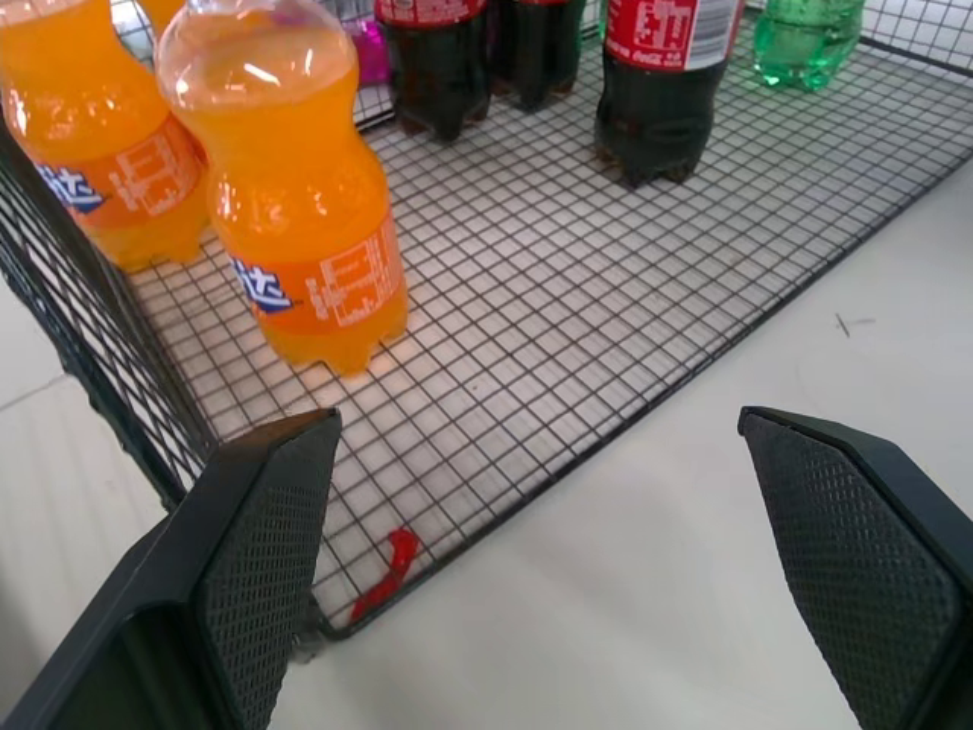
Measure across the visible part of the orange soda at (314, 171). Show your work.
Real size ≈ 5.7 cm
Opposite edges: (209, 211), (371, 150)
Apparent size = sqrt((371 - 209)^2 + (211 - 150)^2) = 173 px
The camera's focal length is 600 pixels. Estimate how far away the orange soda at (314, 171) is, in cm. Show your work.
Distance from the camera = focal length * real size / apparent size = 600 * 5.7 / 173 = 19.8 cm
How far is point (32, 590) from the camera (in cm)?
20.2
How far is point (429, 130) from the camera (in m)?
0.345
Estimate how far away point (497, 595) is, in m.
0.192
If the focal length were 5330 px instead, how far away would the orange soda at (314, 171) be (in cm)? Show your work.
Distance from the camera = focal length * real size / apparent size = 5330 * 5.7 / 173 = 175.6 cm
